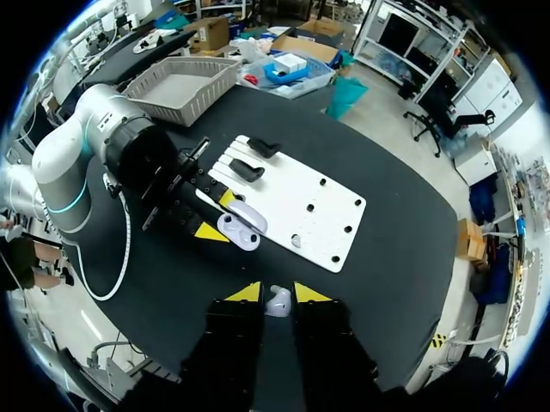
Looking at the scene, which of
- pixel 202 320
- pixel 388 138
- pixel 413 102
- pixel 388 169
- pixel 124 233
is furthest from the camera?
pixel 413 102

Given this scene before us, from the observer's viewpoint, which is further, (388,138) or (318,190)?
(388,138)

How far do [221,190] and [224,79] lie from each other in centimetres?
38.0

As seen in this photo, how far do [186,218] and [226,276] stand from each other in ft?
0.48

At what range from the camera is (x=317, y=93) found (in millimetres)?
617

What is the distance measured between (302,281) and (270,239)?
9.1 centimetres

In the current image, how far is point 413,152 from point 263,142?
1.93 m

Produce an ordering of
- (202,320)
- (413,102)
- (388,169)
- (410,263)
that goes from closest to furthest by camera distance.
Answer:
(202,320) → (410,263) → (388,169) → (413,102)

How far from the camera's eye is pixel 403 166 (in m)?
0.39

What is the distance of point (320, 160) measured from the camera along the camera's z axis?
0.36 metres

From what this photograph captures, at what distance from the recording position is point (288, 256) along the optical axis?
305mm

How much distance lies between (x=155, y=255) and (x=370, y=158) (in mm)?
513

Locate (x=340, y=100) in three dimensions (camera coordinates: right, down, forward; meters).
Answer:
(0.454, -0.845, 1.083)

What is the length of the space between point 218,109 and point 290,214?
1.068 feet

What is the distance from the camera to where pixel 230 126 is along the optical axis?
371 mm

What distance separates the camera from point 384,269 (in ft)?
1.03

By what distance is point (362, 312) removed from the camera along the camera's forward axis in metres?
0.29

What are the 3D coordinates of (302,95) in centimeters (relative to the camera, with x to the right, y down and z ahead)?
(9.2, -47.7, 60.3)

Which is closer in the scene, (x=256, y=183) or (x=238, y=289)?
(x=238, y=289)

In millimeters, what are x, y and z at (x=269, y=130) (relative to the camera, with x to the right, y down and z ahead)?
(-21, -190, 375)

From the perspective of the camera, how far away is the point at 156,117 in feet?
1.18

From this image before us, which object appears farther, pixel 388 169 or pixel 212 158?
pixel 388 169

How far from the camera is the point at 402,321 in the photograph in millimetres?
283
